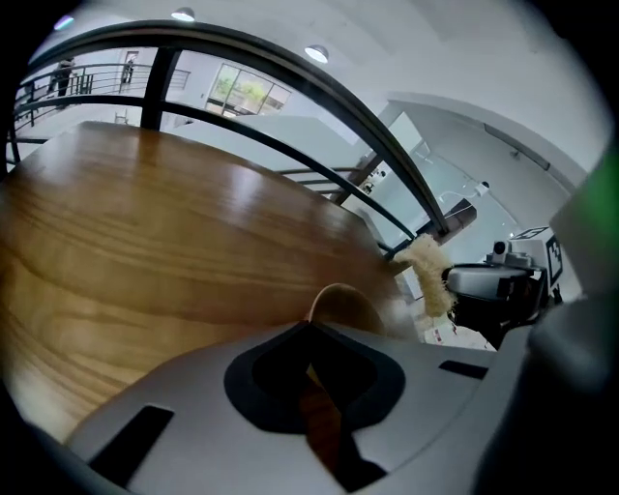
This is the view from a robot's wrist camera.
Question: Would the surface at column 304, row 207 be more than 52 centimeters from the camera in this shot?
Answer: no

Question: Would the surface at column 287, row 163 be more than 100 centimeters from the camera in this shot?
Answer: yes

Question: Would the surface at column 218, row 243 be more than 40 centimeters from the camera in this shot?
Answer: no

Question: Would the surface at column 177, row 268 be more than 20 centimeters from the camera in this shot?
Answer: no

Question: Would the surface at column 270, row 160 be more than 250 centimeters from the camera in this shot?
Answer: no

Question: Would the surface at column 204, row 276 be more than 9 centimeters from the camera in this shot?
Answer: yes

